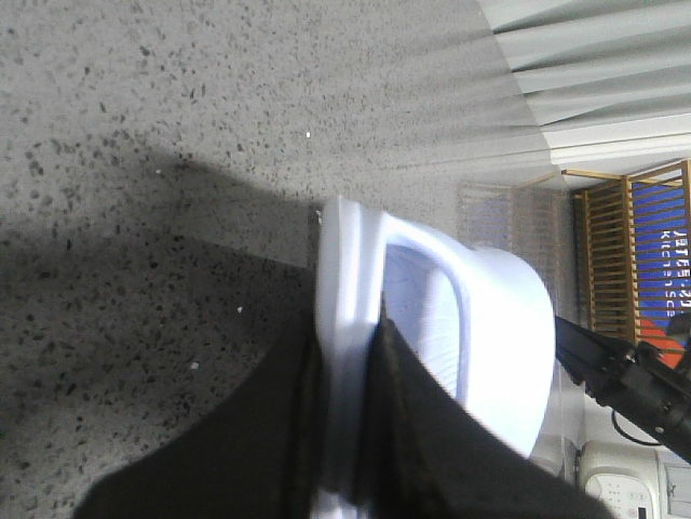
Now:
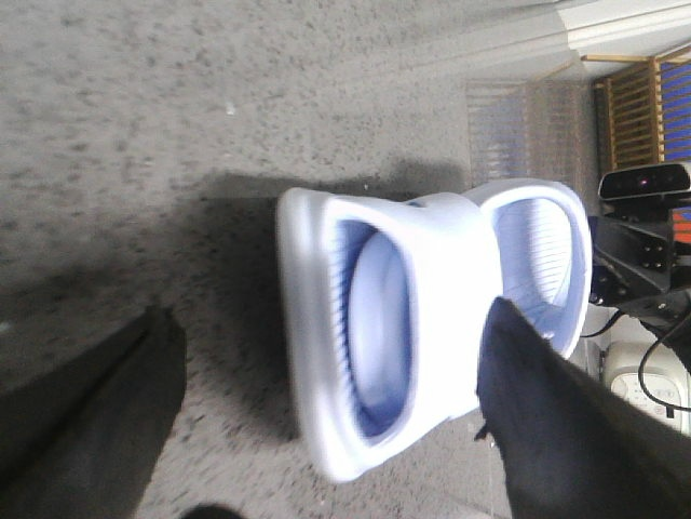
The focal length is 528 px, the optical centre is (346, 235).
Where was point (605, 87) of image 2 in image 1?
[582, 198]
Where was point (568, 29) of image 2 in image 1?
[551, 148]
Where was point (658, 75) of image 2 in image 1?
[629, 192]
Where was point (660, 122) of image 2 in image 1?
[632, 235]
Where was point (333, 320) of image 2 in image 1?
moved
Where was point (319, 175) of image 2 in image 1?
hidden
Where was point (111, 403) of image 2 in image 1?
on the gripper
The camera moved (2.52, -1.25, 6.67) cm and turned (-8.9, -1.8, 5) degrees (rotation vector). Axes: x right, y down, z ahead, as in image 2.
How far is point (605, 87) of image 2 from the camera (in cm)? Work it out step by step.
Same point in image 1: (582, 198)
Lens distortion: small
Without the rotation = (582, 198) rotated by (8.9, 1.8, -5) degrees = (601, 91)
Shift in x = 601 − 605 = -4 px, too small to triangulate
Depth ≈ 137.3 cm
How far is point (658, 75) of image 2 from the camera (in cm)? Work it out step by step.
Same point in image 1: (629, 192)
Lens distortion: small
Without the rotation = (629, 192) rotated by (8.9, 1.8, -5) degrees = (651, 79)
Shift in x = 651 − 658 = -7 px, too small to triangulate
Depth ≈ 124.5 cm
